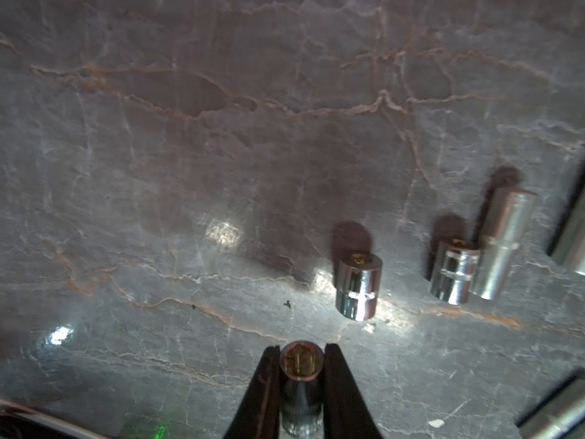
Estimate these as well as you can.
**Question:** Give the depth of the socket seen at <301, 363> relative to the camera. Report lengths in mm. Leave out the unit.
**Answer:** 82

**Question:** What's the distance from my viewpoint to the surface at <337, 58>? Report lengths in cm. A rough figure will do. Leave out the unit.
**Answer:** 10

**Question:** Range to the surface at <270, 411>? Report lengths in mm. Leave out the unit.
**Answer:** 67

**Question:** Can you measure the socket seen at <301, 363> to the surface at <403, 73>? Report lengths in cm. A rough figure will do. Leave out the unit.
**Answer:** 11

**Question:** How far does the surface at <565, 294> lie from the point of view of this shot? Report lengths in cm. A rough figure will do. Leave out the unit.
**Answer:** 12

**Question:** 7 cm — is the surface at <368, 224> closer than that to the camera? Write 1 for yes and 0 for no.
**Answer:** 0

